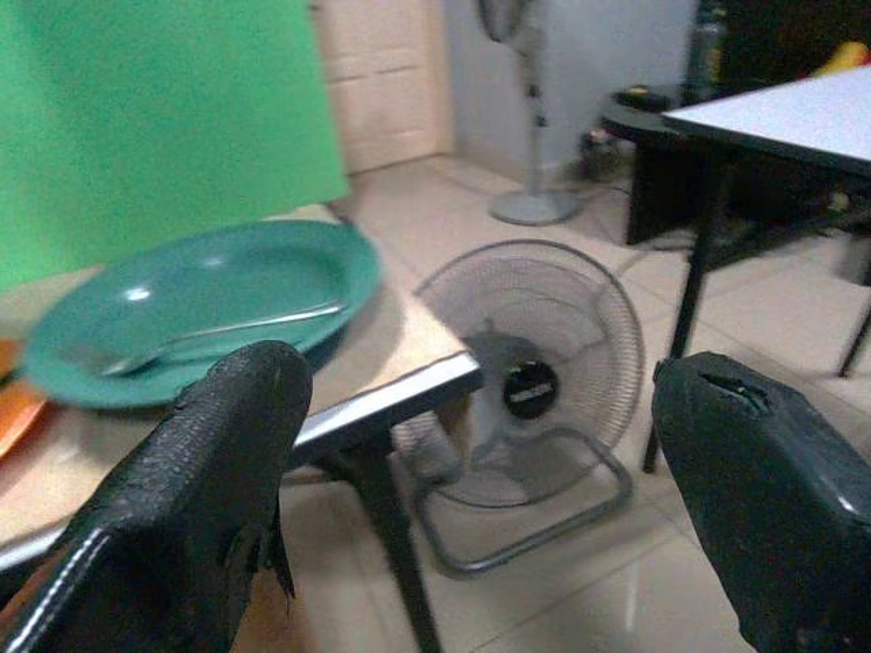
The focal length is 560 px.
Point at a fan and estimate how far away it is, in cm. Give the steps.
Position in the image: (546, 320)
Edge pixels: (503, 561), (534, 240)
Size in pixels = √((534 - 503)² + (561 - 240)²) = 322 px
Real size ≈ 53.2 cm
Distance from the camera = focal length · real size / size in pixels = 560 · 53.2 / 322 = 92.5 cm
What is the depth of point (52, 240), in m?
0.495
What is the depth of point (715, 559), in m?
0.082
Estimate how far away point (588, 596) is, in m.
0.878
